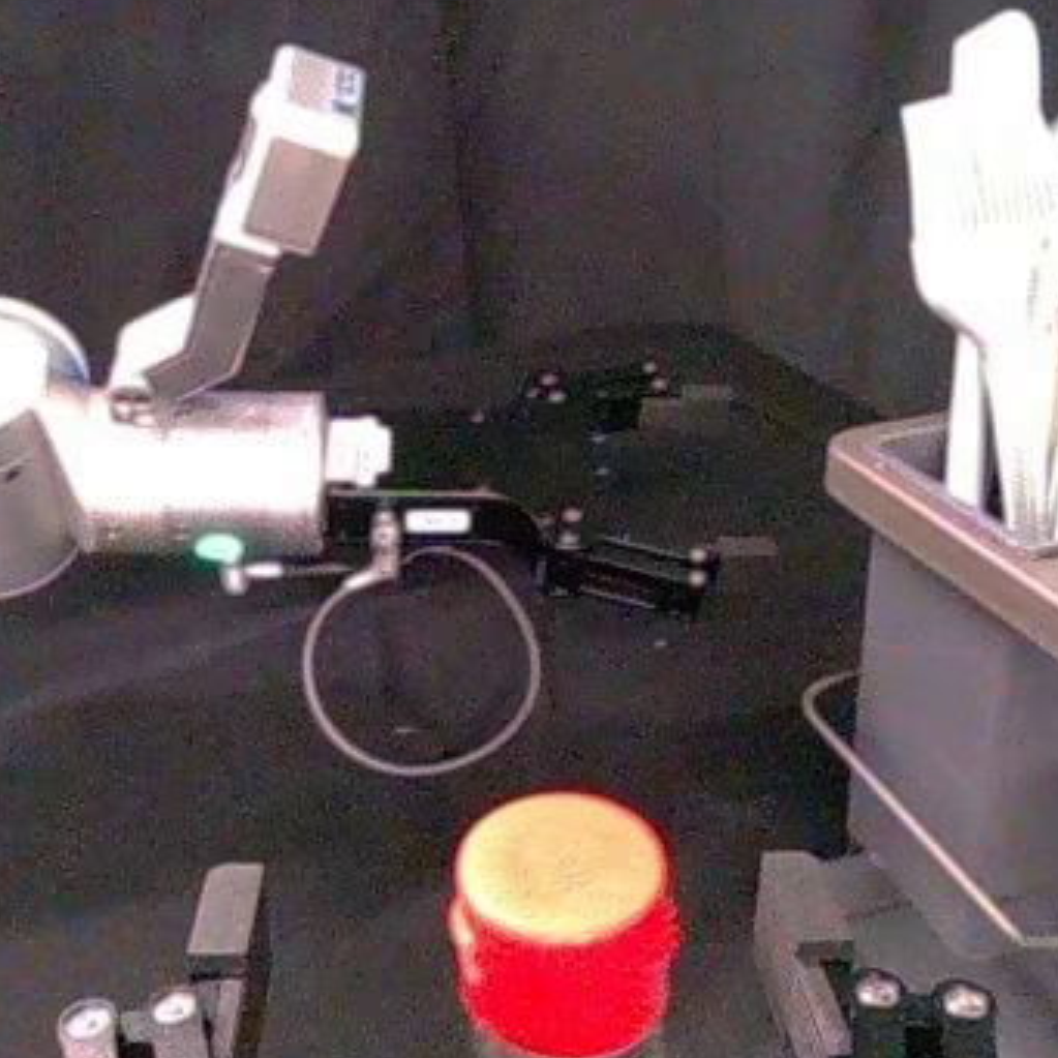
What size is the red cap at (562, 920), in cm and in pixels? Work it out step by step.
Physical size ≈ 3.4 cm
Edge pixels: (549, 797), (578, 1056)
Size in the image = √((578 − 549)² + (1056 − 797)²) = 261 px
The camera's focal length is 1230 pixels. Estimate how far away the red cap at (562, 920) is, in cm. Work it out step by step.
Depth = focal length × physical size / size in the image = 1230 × 3.4 / 261 = 16.0 cm
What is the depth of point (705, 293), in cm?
89.6
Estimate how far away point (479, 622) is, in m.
0.540
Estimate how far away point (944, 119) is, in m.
0.272
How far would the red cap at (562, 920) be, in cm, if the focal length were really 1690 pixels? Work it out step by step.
Depth = focal length × physical size / size in the image = 1690 × 3.4 / 261 = 22.0 cm
